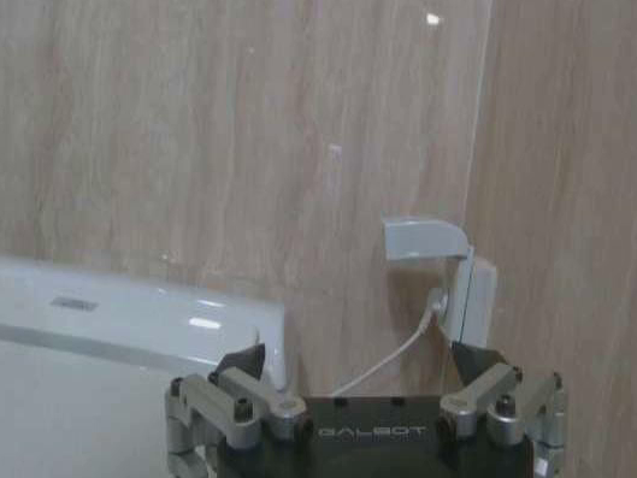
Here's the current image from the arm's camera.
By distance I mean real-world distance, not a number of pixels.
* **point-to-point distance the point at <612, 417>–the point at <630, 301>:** 7.4 cm
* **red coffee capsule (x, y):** not found
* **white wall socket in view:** yes
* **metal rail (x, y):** not visible
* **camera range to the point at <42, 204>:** 62.8 cm
